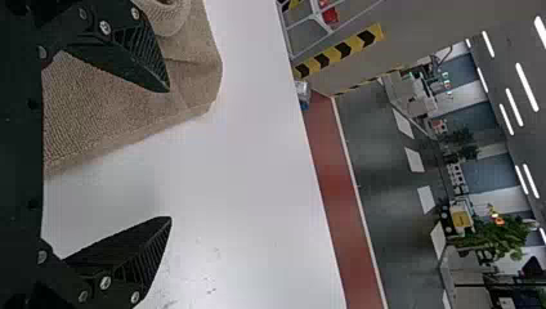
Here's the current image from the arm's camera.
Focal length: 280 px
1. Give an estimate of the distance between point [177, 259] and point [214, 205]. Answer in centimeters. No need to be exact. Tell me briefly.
I'd say 7 cm.
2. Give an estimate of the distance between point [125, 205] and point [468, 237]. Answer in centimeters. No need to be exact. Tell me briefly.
I'd say 888 cm.
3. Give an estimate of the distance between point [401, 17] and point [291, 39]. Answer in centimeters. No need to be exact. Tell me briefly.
I'd say 88 cm.
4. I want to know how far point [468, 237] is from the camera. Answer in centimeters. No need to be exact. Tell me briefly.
Roughly 720 cm from the viewpoint.
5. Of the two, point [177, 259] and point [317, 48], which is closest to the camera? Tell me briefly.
It looks like point [177, 259] is nearer.
